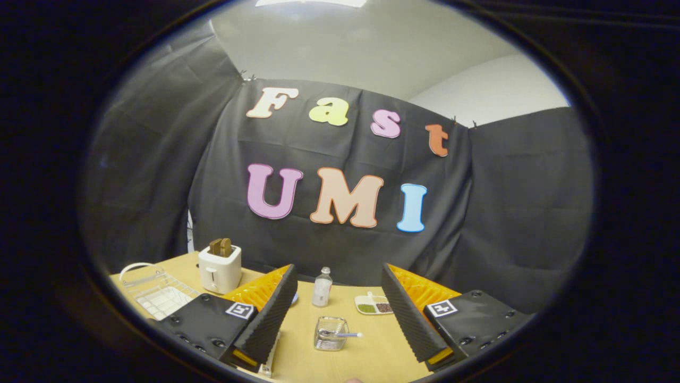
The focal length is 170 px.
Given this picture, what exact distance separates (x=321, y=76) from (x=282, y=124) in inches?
88.06

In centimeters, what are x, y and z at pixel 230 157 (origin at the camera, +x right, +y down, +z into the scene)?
(-69.6, -28.8, 88.8)

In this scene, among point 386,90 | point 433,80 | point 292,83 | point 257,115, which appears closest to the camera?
point 257,115

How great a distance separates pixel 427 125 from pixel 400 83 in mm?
2095

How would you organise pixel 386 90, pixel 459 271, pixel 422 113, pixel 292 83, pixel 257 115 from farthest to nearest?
1. pixel 386 90
2. pixel 422 113
3. pixel 292 83
4. pixel 257 115
5. pixel 459 271

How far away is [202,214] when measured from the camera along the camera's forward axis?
31.76 inches

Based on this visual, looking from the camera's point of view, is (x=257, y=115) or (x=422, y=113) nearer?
(x=257, y=115)

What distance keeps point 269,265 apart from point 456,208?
1.256 m

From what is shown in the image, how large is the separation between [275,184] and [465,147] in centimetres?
152.6

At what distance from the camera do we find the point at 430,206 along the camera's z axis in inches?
39.83

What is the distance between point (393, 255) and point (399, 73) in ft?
10.202

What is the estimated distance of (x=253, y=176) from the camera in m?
0.888

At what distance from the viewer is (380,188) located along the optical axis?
3.233 ft

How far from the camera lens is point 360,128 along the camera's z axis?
106.9cm

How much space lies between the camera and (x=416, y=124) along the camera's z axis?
1160 millimetres

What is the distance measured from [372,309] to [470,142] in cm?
166.3

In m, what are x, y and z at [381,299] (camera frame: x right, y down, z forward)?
(0.164, 0.498, 0.615)

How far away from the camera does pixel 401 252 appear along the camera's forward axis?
90.3 cm

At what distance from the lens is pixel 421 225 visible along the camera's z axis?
3.150 feet

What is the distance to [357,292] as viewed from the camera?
0.697 metres

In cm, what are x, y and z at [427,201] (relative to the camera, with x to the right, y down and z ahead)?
(53.8, 2.1, 101.9)

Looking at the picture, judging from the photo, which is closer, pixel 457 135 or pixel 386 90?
pixel 457 135

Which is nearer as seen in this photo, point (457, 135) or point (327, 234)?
point (327, 234)
